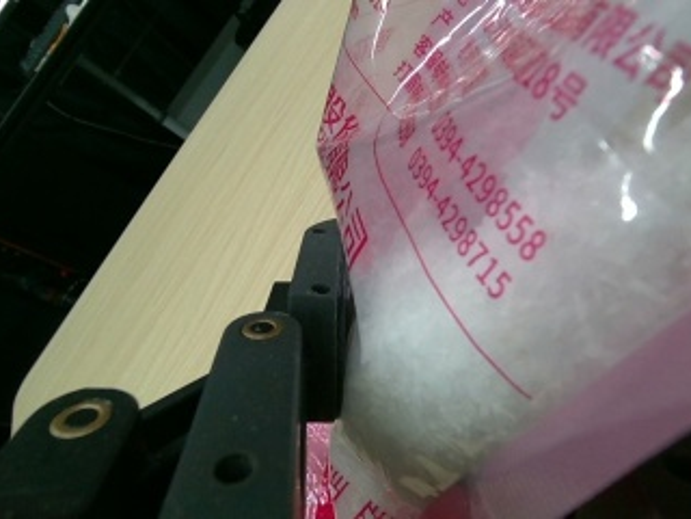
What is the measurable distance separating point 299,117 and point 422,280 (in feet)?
0.976

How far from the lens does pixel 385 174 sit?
0.088m

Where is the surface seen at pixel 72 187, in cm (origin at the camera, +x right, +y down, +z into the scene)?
(-76.3, -20.2, 132.8)

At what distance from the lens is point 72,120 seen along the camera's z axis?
4.270 feet

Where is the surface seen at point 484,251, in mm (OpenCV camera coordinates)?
(19, -1, 64)

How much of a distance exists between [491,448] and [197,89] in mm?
1612

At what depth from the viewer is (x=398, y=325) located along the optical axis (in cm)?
7.5

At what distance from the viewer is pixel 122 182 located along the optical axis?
1406 mm

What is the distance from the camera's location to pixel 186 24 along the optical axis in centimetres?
145.8

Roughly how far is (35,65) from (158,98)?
34.5cm

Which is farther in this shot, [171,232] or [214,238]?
[171,232]

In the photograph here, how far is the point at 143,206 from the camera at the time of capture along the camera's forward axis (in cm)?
49.3

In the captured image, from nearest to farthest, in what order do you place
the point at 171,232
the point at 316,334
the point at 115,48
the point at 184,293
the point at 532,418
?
the point at 532,418, the point at 316,334, the point at 184,293, the point at 171,232, the point at 115,48

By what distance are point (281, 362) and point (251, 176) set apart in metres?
0.301

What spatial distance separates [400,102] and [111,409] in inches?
2.91

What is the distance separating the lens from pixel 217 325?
0.291 meters

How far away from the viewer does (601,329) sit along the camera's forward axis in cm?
5.5

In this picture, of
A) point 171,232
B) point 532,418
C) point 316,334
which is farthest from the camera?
point 171,232

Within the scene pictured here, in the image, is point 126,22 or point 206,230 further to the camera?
point 126,22

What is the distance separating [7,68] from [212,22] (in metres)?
0.585

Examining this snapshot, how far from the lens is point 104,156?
1369 mm

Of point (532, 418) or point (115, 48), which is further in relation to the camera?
point (115, 48)

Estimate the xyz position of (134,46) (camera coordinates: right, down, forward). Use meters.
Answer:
(-0.617, -0.625, 1.387)
